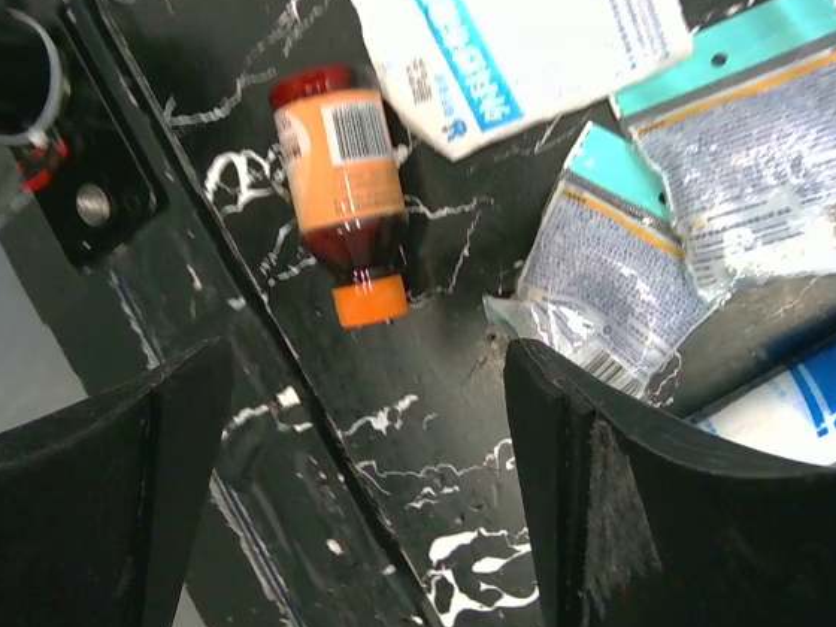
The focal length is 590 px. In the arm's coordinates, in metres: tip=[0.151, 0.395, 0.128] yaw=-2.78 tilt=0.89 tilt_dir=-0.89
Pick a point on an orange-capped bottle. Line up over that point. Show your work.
Orange-capped bottle: pixel (330, 120)
Going straight down, the gripper lands at: (465, 310)
Error right in the picture ≈ -0.041 m
Error up in the picture ≈ 0.072 m
Picture right, in the arm's axes = (cos(yaw), sin(yaw)) = (cos(-2.78), sin(-2.78)) = (-0.935, -0.354)
Picture up, in the arm's axes = (-sin(yaw), cos(yaw)) = (0.354, -0.935)
Move = error right × picture right + error up × picture up = -0.041 × (-0.935, -0.354) + 0.072 × (0.354, -0.935) = (0.064, -0.053) m
Goal = tip + move = (0.151, 0.395) + (0.064, -0.053) = (0.215, 0.342) m
Distance to move = √(0.064² + (-0.053)²) = 0.083 m
Already lined up (within 0.02 m)? 0.083 ≥ 0.02, so no
